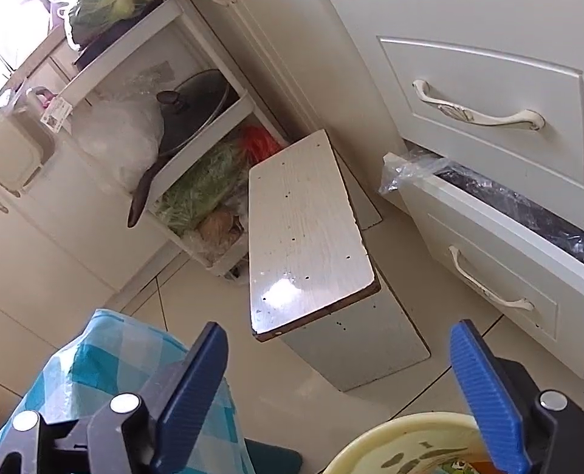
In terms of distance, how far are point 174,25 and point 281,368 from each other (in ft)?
2.770

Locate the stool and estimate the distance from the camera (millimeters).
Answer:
(309, 240), 492 millimeters

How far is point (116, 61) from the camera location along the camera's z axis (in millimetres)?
605

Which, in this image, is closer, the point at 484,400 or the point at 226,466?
the point at 484,400

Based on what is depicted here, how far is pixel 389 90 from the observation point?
1.234ft

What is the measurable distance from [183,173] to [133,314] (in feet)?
1.950

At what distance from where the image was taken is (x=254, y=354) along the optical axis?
2.532 ft

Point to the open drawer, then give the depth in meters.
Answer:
(510, 252), 0.305 meters

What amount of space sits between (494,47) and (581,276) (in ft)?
0.611

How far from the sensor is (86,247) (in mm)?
1007

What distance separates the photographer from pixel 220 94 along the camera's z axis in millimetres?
784

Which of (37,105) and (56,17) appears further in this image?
(56,17)

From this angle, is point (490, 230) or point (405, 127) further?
point (405, 127)

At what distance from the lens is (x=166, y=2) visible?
598 mm

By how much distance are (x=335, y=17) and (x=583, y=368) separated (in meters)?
0.480

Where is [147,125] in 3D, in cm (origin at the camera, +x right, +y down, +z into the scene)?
(-31.1, -23.2, 72.6)

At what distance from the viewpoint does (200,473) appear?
1.094ft

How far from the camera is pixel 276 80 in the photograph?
0.739 m

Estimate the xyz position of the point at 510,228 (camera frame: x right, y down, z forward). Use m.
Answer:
(0.193, -0.007, 0.291)
